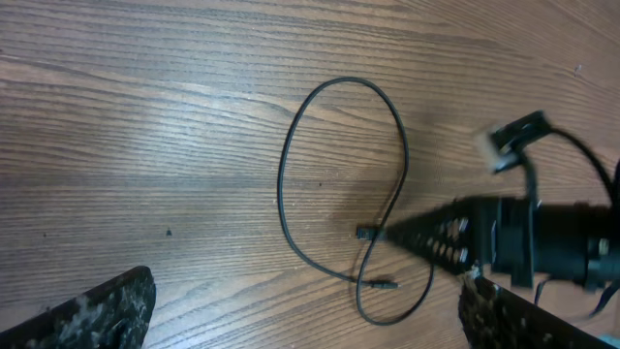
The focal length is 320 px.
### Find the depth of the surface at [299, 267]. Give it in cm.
The camera is 31.5 cm from the surface at [299, 267].

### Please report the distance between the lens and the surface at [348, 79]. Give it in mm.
Roughly 318 mm.

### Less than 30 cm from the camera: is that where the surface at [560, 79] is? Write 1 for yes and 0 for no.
0

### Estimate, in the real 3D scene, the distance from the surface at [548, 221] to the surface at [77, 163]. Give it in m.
It comes to 0.344 m.

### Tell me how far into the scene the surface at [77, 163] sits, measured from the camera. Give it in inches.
Around 8.6 in.

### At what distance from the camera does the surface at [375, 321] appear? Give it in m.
Maybe 0.373 m.

